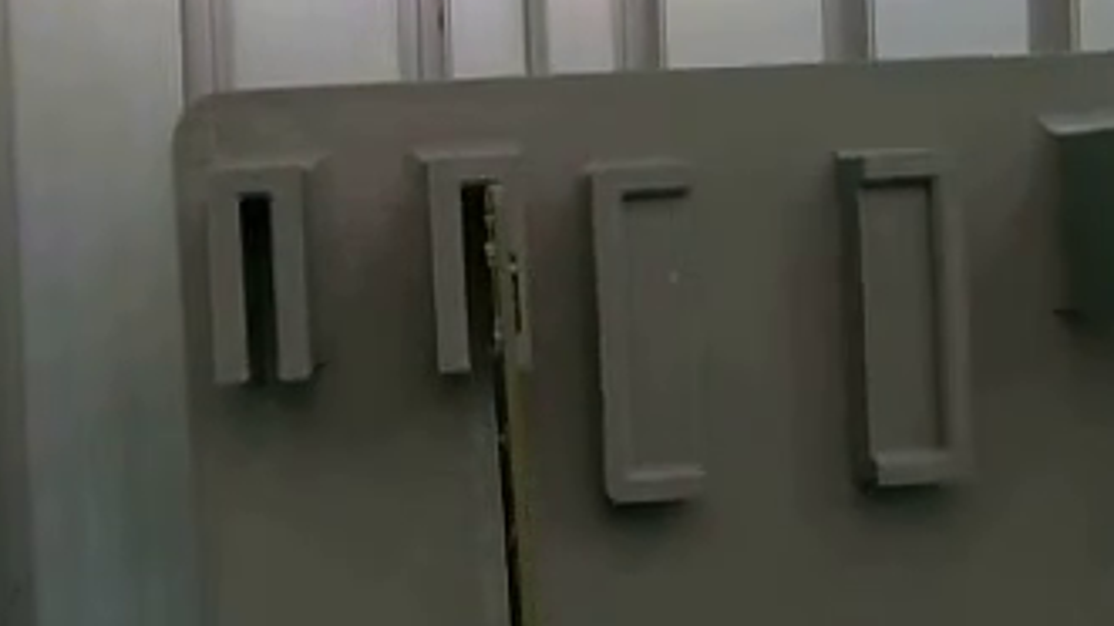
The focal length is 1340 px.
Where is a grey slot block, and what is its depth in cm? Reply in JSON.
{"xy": [907, 284], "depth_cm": 23.3}
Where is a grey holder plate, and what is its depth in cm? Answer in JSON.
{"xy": [853, 486], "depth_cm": 24.2}
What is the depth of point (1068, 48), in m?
0.253
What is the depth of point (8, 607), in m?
0.244
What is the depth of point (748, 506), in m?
0.241
